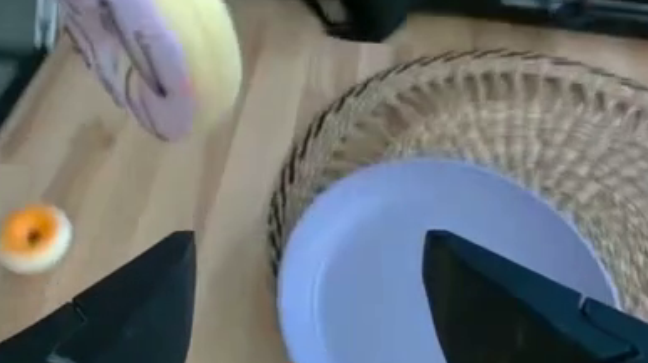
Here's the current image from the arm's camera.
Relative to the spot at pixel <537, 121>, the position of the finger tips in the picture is lower.
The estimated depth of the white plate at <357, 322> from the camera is 0.328 m.
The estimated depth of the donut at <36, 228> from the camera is 0.362 m.
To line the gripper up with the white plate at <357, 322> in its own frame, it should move 0.042 m right and 0.147 m down.
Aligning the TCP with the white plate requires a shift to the right.
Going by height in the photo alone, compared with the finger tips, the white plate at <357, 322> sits lower.
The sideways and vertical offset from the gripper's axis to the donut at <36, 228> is 0.167 m left and 0.110 m down.
